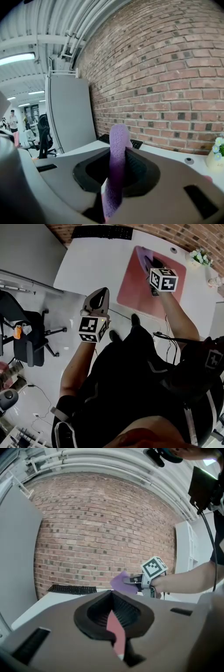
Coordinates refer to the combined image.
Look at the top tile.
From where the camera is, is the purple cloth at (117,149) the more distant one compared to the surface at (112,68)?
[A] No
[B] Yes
[A]
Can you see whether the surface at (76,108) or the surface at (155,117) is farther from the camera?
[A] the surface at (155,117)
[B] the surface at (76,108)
[B]
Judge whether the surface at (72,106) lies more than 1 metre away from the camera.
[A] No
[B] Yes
[A]
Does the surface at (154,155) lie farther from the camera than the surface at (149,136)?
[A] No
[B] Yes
[A]
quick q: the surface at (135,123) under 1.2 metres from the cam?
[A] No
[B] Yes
[B]
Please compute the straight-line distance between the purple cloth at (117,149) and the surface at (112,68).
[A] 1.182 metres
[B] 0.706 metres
[B]
